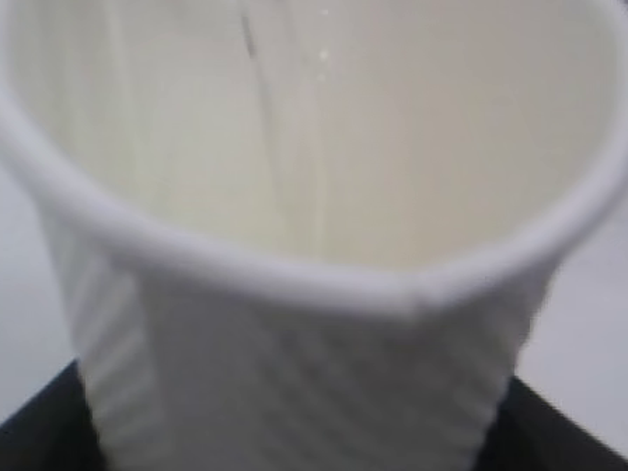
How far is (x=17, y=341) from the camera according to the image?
344 millimetres

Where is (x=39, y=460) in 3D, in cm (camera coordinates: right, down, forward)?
(-3.3, 2.7, 8.3)

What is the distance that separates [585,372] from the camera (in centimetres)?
31.6

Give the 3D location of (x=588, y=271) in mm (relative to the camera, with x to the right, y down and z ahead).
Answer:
(142, 18, 372)

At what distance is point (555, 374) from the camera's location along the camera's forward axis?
1.034 feet

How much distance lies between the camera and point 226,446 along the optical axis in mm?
73

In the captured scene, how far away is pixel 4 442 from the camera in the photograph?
3.39 inches

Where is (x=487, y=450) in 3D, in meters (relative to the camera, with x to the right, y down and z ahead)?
(0.024, 0.030, 0.099)

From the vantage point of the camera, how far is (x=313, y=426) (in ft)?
0.229

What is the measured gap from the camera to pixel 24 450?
84 millimetres

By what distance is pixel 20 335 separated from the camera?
1.140 ft

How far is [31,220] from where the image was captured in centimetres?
43.3
